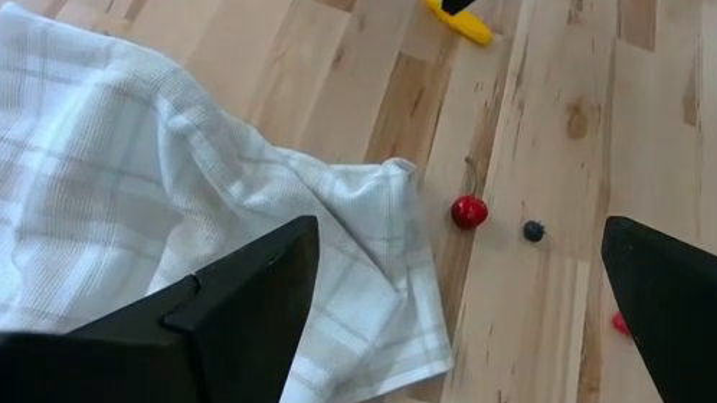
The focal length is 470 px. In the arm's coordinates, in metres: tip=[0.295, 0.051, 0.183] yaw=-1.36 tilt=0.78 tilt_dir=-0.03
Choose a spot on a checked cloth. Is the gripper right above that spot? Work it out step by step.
Checked cloth: at (154, 186)
Going straight down, the gripper lands at: (378, 311)
Gap right in the picture ≈ -0.124 m
Gap up in the picture ≈ 0.057 m
Picture right, in the arm's axes = (cos(yaw), sin(yaw)) = (cos(-1.36), sin(-1.36)) = (0.209, -0.978)
Picture up, in the arm's axes = (-sin(yaw), cos(yaw)) = (0.978, 0.209)
Move = gap right × picture right + gap up × picture up = -0.124 × (0.209, -0.978) + 0.057 × (0.978, 0.209) = (0.030, 0.133) m
Target = tip + move = (0.295, 0.051) + (0.030, 0.133) = (0.325, 0.184) m
Length of the move = √(0.030² + 0.133²) = 0.136 m
Lined up (within 0.02 m)? 0.136 ≥ 0.02, so no
